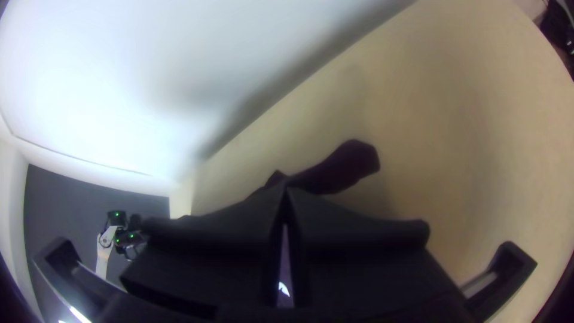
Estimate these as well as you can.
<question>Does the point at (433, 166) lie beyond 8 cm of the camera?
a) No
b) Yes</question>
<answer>b</answer>
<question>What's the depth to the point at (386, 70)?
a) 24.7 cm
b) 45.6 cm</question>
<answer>a</answer>
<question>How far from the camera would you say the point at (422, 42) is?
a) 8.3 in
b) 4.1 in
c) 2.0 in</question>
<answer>a</answer>
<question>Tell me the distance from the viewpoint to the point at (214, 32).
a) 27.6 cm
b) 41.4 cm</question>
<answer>b</answer>
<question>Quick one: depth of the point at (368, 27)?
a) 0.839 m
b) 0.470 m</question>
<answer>b</answer>
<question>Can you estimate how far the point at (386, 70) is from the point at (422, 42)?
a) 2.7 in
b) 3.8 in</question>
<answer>a</answer>
